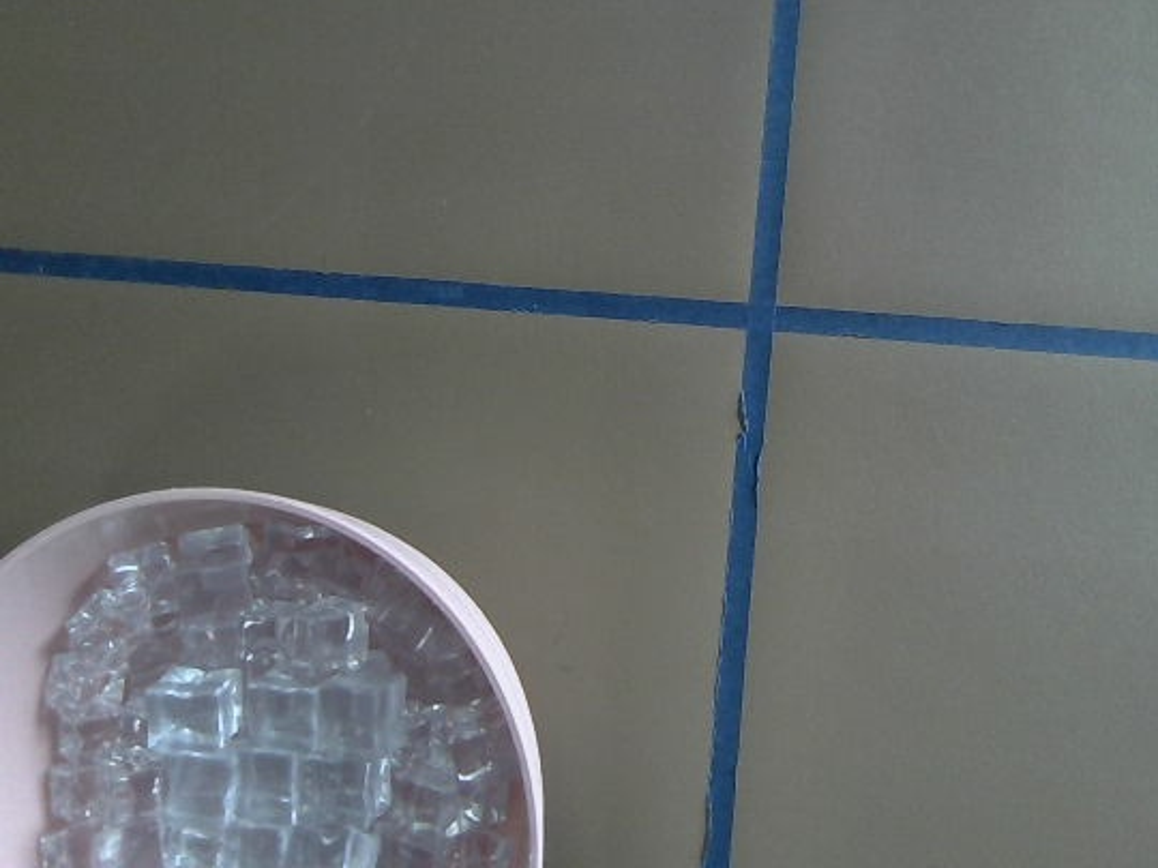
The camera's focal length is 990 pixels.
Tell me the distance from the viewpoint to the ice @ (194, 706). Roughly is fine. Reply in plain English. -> The estimated depth of the ice @ (194, 706) from the camera is 33 cm.
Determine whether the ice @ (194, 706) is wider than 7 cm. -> no
